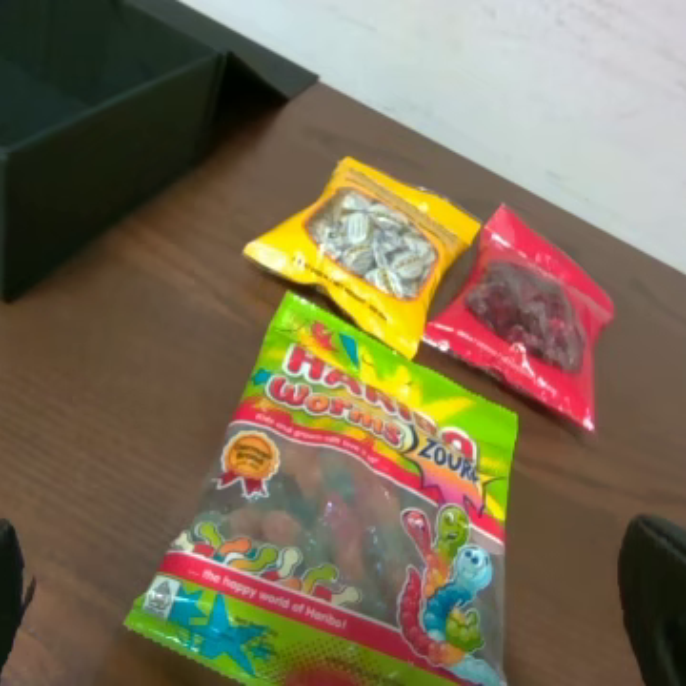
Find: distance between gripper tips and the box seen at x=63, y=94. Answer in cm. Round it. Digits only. 41
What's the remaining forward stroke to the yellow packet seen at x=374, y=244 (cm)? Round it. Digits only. 30
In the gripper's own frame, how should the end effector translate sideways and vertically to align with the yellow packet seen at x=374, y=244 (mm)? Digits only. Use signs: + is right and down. [37, 33]
